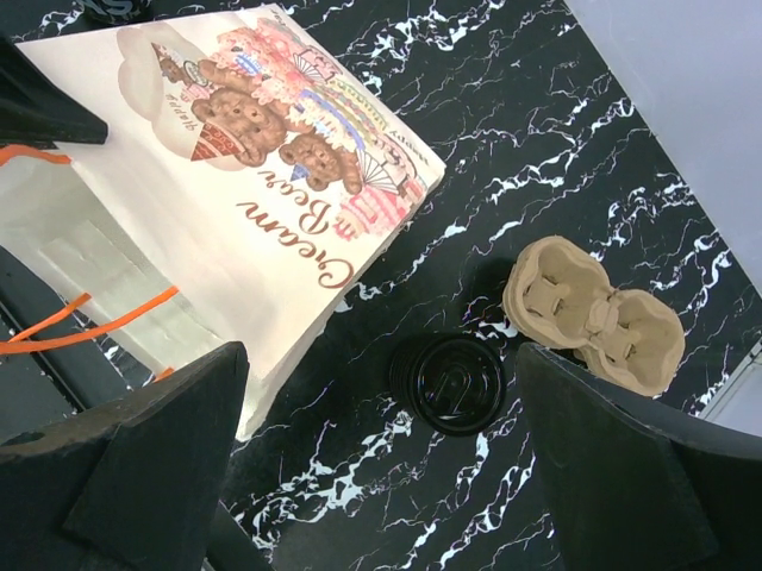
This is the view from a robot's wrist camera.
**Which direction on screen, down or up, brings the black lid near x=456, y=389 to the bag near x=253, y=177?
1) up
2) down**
1

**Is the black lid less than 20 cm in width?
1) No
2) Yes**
2

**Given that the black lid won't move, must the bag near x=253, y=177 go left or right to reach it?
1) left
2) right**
2

